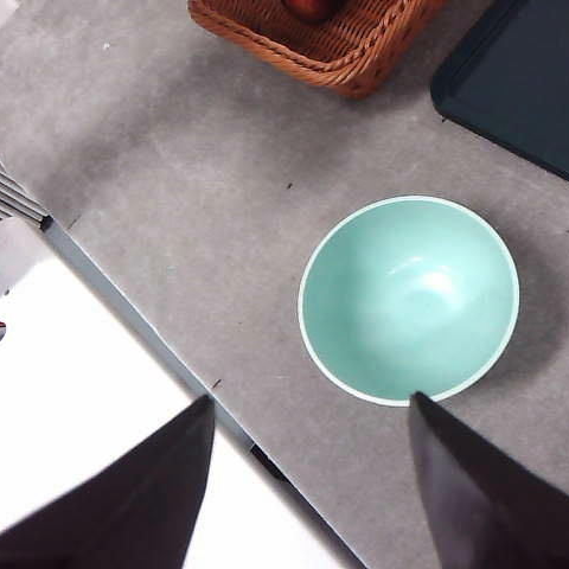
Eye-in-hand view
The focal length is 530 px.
Q1. Trimming one side off the image so that the black tray at (567, 82) stays in, which side goes, the right or left?
A: right B: left
A1. B

Q2. Would the NumPy slice img[:, :img.shape[1] // 2] include the part of the black tray at (567, 82)?
A: yes B: no
A2. B

